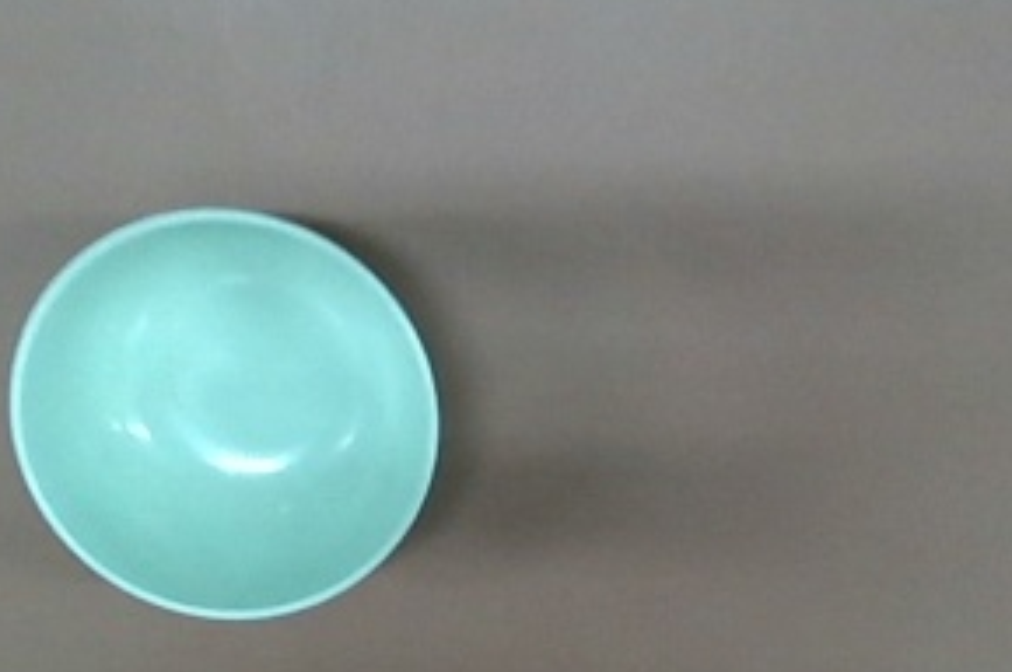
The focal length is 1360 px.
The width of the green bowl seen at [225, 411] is 0.14 m.
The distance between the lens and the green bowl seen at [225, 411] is 0.47 m.
